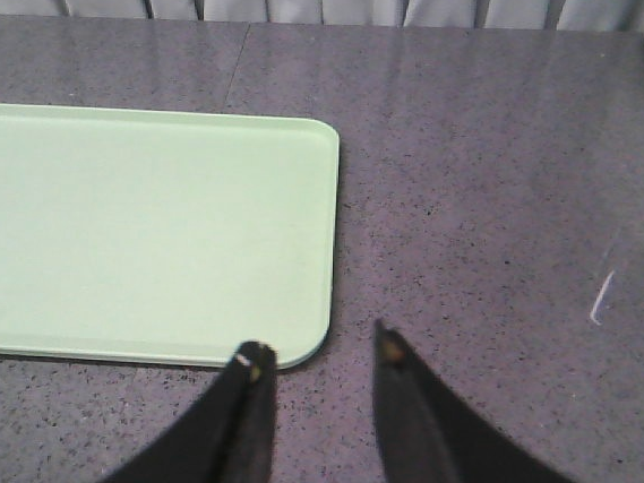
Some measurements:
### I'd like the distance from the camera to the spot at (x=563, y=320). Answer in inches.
Maybe 14.2 inches.

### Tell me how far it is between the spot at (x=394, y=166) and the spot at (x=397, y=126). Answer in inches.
Estimated: 2.6 inches.

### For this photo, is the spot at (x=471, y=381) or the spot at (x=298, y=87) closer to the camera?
The spot at (x=471, y=381) is in front.

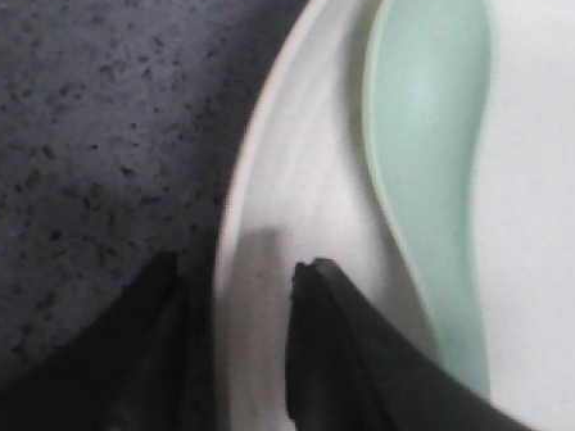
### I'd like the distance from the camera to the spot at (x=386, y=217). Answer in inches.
Maybe 5.6 inches.

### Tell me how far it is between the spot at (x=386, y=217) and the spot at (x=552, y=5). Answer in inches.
Estimated: 3.4 inches.

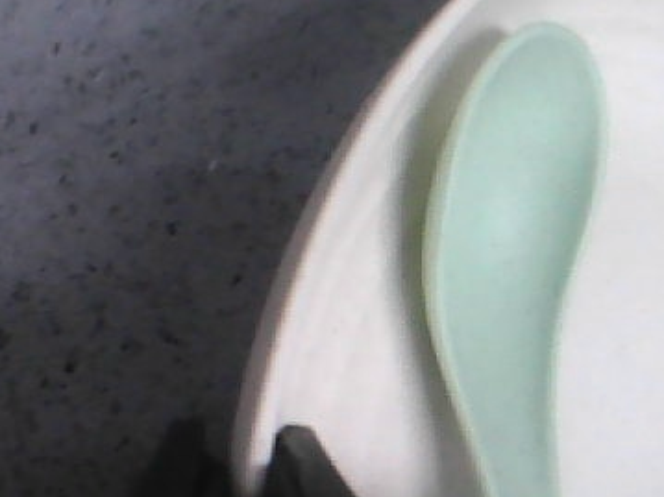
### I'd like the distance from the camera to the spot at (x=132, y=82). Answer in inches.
Maybe 8.0 inches.

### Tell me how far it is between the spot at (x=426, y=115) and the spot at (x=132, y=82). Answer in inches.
Estimated: 2.9 inches.

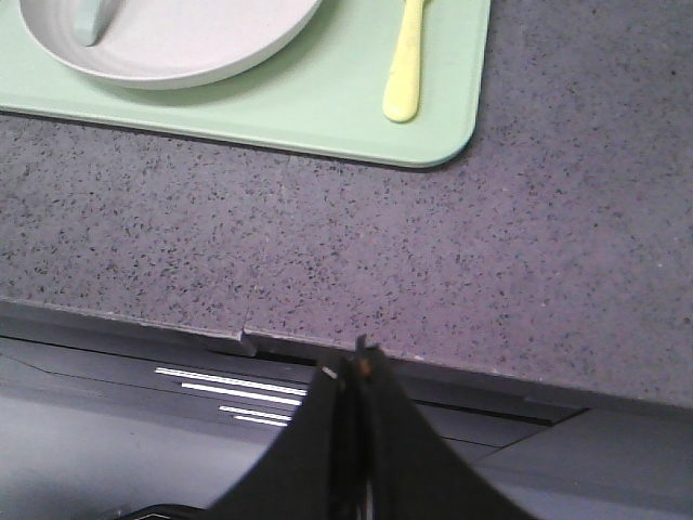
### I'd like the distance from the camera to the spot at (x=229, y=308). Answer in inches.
Maybe 11.7 inches.

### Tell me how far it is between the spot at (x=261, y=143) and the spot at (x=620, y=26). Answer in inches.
Estimated: 10.2 inches.

